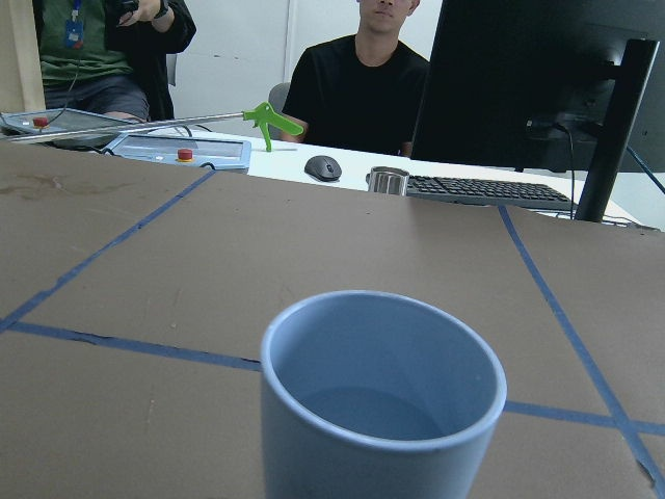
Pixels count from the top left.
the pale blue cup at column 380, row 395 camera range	8.0 inches.
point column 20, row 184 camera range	21.8 inches.
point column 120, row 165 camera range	25.8 inches.
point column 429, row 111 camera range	27.3 inches.
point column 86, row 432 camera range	9.6 inches.
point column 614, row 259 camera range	21.2 inches.
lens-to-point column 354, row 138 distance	59.2 inches.
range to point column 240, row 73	97.8 inches.
